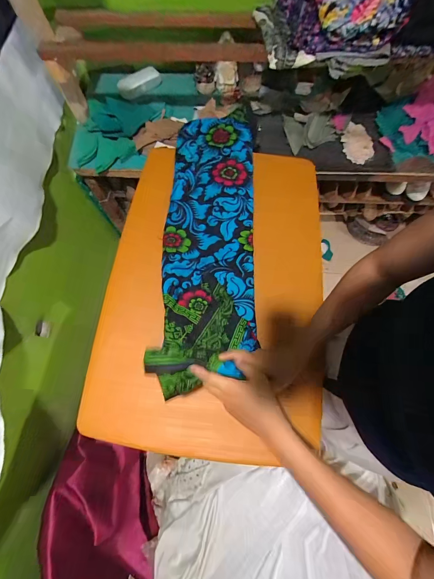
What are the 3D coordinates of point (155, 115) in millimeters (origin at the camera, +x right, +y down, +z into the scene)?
(-213, -604, 911)

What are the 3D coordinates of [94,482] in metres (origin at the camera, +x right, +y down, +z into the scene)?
(-0.402, 0.636, 0.864)

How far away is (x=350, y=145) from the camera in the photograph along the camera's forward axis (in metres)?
0.861

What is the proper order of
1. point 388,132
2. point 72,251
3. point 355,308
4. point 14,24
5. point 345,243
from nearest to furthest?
point 355,308 < point 14,24 < point 388,132 < point 72,251 < point 345,243

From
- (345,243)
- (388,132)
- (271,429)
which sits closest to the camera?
(271,429)

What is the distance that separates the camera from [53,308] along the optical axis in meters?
0.976

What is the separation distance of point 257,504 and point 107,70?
1462 millimetres

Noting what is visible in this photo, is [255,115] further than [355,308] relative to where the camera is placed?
Yes

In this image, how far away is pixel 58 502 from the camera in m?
0.826

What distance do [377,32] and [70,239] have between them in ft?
3.588

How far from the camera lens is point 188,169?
69.0 cm

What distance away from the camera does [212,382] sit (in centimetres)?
36.7

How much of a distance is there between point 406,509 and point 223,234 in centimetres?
74.3

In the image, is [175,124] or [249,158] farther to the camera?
[175,124]

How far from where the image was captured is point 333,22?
56.2 cm

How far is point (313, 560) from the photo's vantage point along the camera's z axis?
0.514 metres

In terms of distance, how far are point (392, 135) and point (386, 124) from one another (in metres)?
0.043

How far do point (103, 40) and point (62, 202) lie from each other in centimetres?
52.4

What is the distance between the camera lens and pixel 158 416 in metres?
0.511

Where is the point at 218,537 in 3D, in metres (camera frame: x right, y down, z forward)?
(0.004, 0.523, 0.555)

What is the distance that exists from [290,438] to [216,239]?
0.425m

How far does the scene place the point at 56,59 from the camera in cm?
68.1

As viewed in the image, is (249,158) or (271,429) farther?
(249,158)
